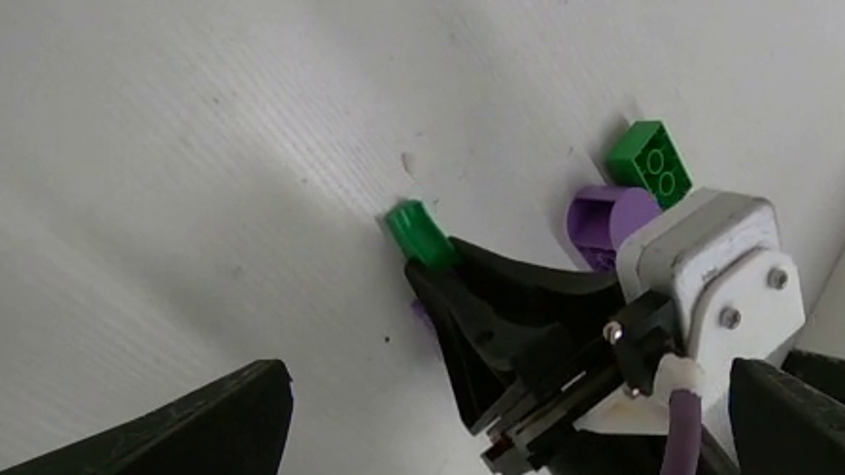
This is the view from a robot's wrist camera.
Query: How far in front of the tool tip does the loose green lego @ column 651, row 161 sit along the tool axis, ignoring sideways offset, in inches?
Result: ~9.1 in
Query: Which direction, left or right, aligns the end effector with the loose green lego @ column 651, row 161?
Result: right
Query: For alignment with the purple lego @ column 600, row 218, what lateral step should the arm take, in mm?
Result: right by 41 mm
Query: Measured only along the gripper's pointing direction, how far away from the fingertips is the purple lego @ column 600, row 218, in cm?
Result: ~18.8 cm
